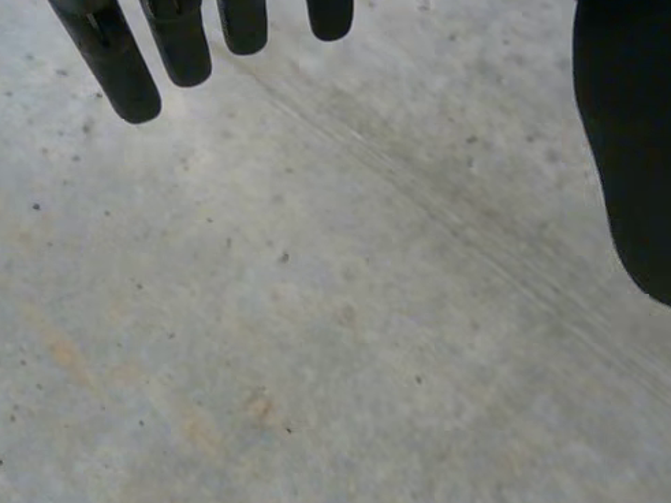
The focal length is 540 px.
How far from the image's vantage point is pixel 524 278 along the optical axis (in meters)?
0.487

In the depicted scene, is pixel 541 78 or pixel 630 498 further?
pixel 541 78

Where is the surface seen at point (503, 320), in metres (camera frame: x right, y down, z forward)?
(0.151, 0.062, 0.480)

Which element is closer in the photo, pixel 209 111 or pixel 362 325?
pixel 362 325

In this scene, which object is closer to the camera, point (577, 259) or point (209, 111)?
point (577, 259)

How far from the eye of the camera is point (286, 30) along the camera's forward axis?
0.601 metres

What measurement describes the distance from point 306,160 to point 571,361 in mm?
314

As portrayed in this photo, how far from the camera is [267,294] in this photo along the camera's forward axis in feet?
1.704

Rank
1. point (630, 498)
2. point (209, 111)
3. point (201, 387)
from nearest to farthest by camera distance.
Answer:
point (630, 498) < point (201, 387) < point (209, 111)

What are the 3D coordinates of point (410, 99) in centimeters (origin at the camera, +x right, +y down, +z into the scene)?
(7.9, -15.9, 55.4)

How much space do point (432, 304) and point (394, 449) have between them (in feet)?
0.428

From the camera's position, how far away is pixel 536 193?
507mm

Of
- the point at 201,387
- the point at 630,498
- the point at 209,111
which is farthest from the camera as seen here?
the point at 209,111

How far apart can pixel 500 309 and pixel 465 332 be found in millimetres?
39

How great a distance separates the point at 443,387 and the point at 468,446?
52 mm

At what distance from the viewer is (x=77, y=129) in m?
0.607

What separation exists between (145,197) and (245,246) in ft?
0.418

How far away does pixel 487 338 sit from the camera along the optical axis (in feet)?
1.568

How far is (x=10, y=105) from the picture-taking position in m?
0.631

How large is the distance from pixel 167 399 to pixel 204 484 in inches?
3.27

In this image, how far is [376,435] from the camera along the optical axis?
470 millimetres

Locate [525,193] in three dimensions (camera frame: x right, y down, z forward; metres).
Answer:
(0.182, -0.056, 0.508)

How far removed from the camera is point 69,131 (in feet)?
1.994
